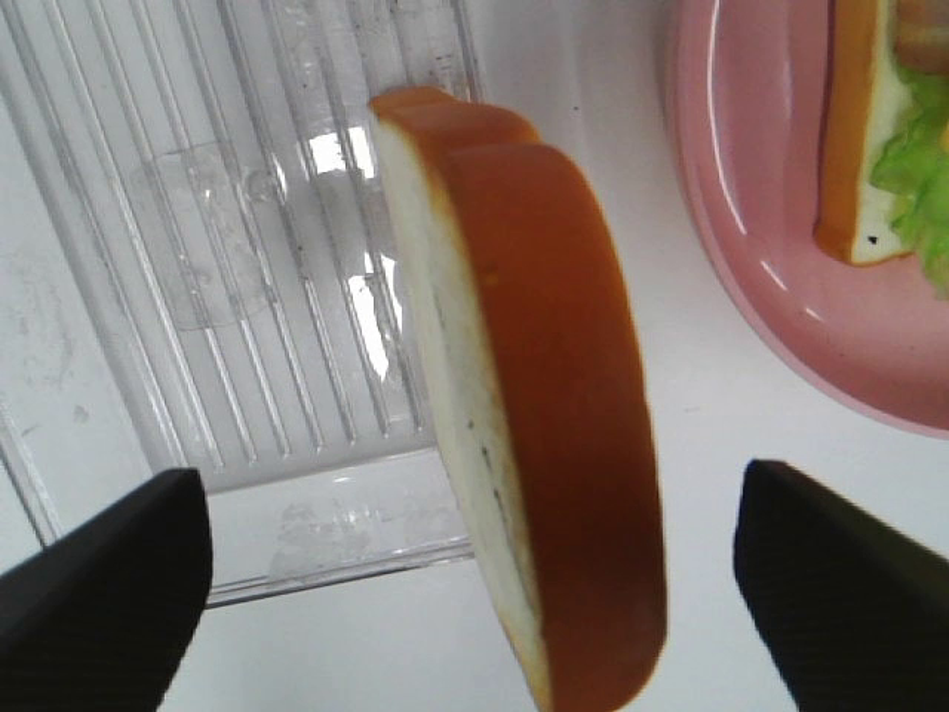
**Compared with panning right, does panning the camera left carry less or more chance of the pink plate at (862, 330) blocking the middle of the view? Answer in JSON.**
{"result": "less"}

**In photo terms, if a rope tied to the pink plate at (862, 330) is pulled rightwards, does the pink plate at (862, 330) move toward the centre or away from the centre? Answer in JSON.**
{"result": "away from the centre"}

